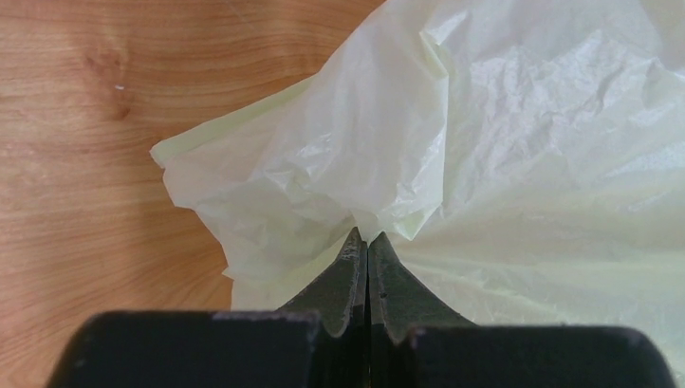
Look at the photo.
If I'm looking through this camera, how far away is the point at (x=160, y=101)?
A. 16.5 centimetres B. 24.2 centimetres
A.

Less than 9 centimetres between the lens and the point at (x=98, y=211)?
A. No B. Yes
A.

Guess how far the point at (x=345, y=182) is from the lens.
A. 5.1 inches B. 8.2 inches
A.

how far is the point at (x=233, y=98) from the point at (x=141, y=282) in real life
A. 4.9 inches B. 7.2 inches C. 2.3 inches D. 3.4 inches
D.

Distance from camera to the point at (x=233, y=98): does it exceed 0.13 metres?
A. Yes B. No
A.

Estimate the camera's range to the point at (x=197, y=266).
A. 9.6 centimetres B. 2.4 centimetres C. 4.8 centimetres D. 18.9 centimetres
D.

